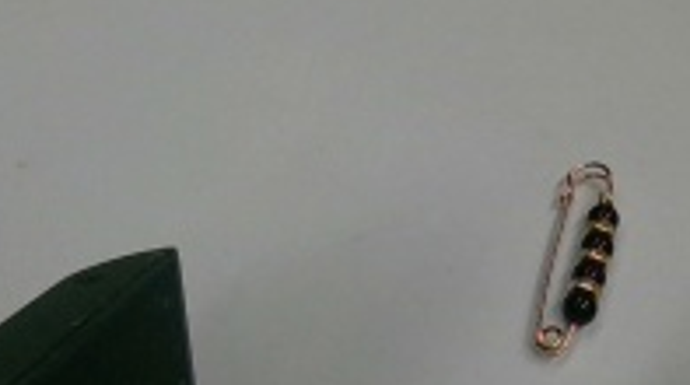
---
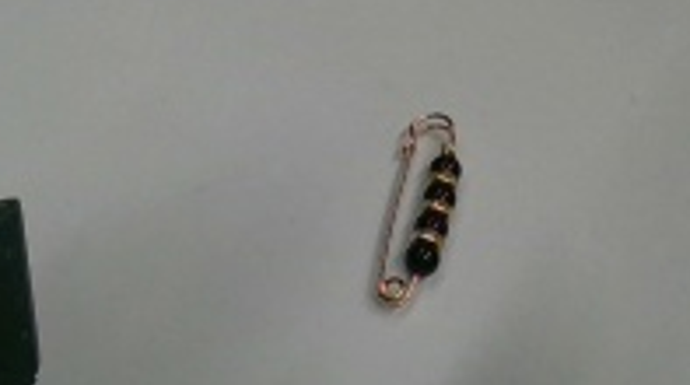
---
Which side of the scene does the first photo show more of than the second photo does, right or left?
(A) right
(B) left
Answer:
B
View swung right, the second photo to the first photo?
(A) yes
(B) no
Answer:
B
